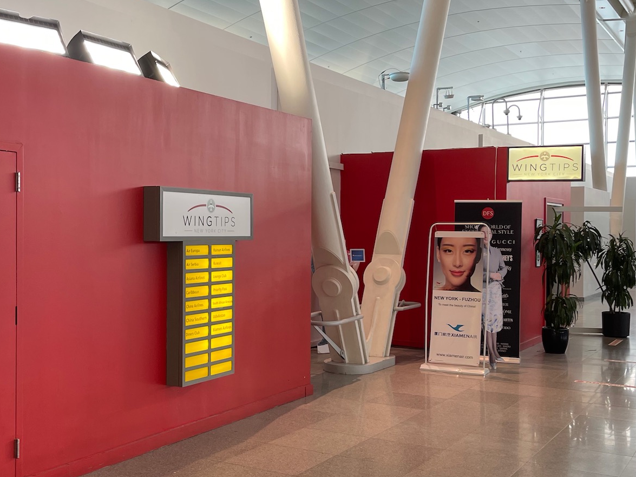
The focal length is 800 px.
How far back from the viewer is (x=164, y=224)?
5.47 meters

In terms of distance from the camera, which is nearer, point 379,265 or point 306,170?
point 306,170

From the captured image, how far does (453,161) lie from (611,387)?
3.85 metres

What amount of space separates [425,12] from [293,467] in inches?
259

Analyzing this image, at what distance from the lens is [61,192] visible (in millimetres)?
4820

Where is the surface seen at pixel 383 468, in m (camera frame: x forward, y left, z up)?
(5.30, -0.42, -1.50)

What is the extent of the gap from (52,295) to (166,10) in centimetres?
418

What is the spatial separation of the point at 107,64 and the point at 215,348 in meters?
2.28

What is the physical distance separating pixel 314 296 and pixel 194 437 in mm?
4419

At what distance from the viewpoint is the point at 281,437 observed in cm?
603

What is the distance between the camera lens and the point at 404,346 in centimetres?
1114

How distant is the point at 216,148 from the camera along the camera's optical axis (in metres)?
6.28

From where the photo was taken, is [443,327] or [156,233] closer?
[156,233]

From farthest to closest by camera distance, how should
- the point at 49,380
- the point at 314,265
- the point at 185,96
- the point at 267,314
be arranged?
the point at 314,265 → the point at 267,314 → the point at 185,96 → the point at 49,380

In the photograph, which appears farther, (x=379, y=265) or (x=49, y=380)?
(x=379, y=265)

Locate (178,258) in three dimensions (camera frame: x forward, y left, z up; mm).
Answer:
(5687, 997, -143)

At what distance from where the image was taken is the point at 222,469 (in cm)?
516

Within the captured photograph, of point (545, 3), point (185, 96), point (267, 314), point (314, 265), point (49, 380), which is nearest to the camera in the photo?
point (49, 380)

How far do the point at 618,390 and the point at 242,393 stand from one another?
3.87 meters

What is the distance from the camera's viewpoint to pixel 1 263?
4383 millimetres

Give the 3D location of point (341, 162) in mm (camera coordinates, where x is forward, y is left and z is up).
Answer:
(11331, -323, 1061)

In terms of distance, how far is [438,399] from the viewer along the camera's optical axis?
7552 millimetres

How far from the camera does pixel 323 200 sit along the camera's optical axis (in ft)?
26.5
